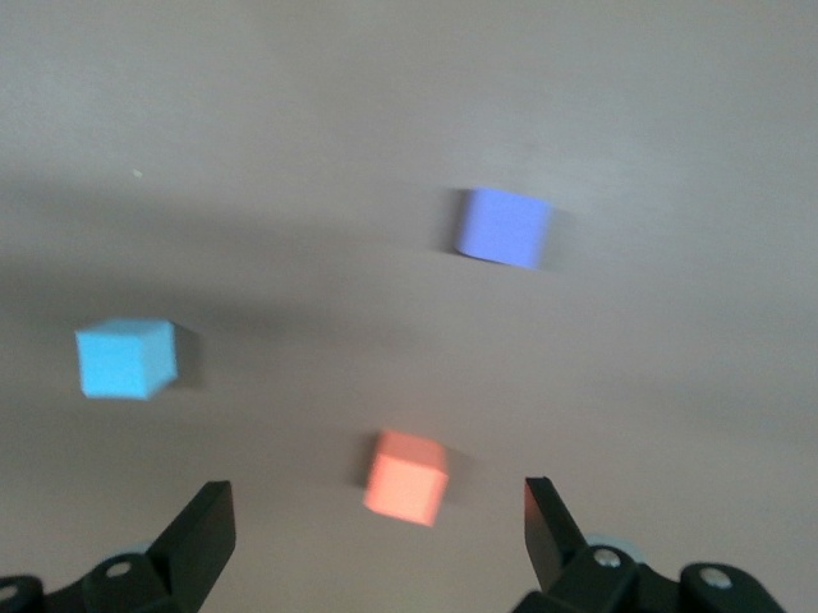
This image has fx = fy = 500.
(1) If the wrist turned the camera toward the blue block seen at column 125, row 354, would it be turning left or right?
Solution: left
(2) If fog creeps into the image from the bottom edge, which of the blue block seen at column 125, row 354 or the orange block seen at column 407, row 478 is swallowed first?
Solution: the orange block
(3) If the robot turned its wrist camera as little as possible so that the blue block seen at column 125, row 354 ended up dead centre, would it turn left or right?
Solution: left
